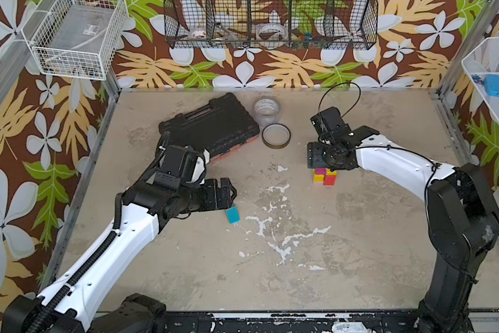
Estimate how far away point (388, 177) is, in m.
0.622
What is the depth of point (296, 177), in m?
1.001
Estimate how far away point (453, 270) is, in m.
0.545
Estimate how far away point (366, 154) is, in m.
0.647
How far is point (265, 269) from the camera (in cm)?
84.7
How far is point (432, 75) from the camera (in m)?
1.227
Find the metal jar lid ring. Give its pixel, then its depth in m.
(273, 133), 1.105 m
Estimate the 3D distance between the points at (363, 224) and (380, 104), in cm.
45.1
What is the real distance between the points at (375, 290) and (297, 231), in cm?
23.0
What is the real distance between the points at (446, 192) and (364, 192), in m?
0.493
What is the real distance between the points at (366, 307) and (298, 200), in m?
0.303
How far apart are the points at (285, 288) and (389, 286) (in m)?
0.251
